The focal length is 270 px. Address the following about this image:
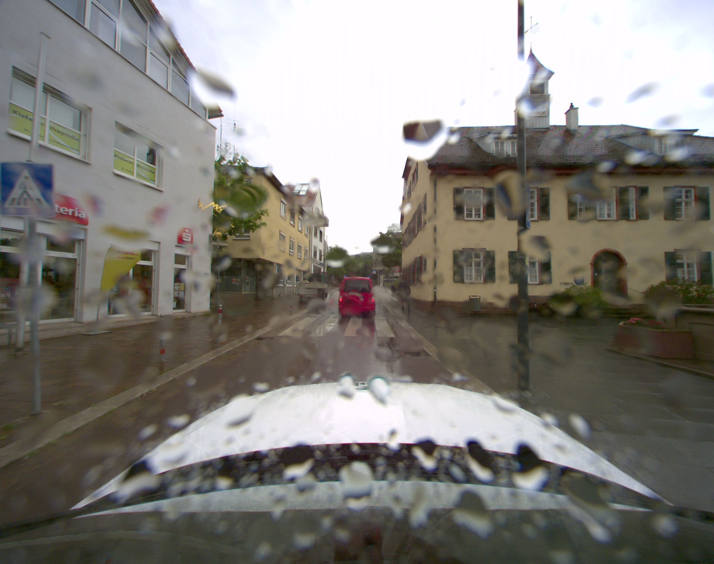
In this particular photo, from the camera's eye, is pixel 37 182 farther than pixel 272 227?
No

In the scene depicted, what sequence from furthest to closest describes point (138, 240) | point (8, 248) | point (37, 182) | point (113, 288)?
point (138, 240)
point (113, 288)
point (8, 248)
point (37, 182)

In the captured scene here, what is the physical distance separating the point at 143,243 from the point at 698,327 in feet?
47.7

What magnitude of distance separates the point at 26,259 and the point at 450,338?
13.7 m

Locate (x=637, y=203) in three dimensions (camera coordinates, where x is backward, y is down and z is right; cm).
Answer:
(-1282, -362, 1322)

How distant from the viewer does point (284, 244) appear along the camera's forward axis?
1074 inches

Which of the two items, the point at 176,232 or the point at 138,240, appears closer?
the point at 138,240

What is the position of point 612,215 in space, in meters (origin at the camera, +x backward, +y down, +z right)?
(-12.97, -3.11, 12.15)

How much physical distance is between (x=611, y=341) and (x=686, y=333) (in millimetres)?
1472

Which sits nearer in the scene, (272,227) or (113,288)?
(113,288)

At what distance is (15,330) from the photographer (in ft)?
20.6

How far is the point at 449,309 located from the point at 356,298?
182 inches

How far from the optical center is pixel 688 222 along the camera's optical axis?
41.6 feet

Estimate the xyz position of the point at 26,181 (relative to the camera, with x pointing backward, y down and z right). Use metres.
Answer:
(-3.02, -1.10, -3.79)

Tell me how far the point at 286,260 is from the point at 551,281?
22.9 metres

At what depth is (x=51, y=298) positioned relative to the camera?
7.76 m

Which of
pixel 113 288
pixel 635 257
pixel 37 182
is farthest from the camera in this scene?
pixel 635 257

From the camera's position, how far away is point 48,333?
22.4 ft

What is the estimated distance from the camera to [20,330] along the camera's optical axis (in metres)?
6.33

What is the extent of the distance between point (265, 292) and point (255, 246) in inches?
194

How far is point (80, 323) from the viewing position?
7.50 metres

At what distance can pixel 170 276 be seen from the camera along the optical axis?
33.2ft

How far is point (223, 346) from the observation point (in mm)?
6695
